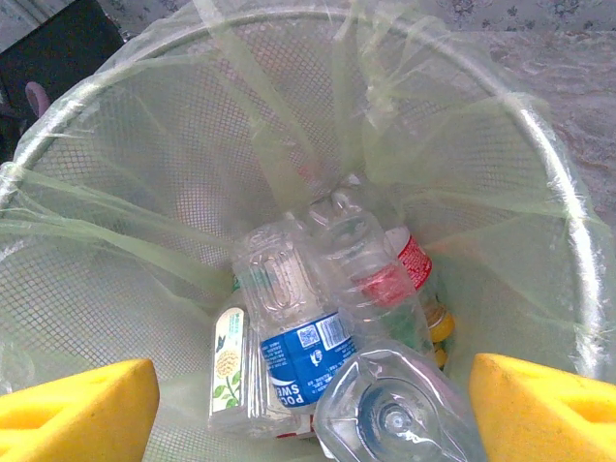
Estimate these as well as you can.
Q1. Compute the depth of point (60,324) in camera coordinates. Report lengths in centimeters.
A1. 21.2

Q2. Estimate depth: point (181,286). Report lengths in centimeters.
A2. 31.1

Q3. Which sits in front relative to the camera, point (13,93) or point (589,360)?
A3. point (589,360)

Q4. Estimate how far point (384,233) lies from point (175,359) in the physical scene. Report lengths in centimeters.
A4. 18.6

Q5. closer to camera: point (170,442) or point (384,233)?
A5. point (170,442)

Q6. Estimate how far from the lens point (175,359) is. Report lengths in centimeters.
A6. 28.9

